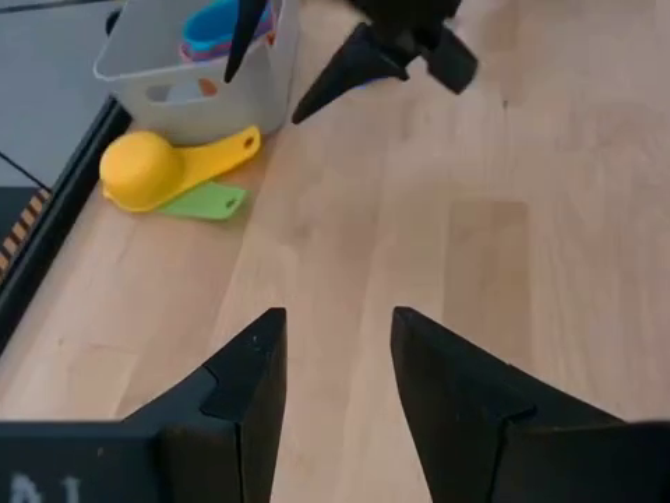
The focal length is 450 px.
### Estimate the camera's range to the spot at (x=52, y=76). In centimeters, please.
220.8 cm

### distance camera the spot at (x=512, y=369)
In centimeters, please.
7.4 cm

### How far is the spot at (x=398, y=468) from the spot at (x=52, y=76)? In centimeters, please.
267.0 cm

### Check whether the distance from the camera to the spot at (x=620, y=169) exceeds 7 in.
Yes

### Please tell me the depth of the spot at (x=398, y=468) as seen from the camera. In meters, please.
0.229 m

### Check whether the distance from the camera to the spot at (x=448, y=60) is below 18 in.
Yes

